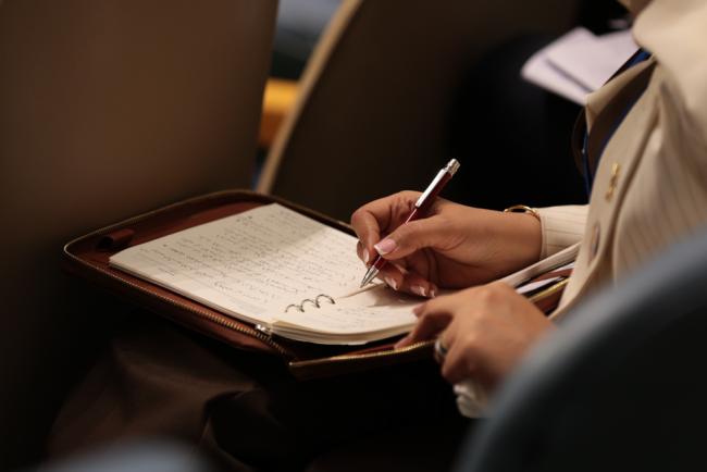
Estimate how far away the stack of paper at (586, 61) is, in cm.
286.5
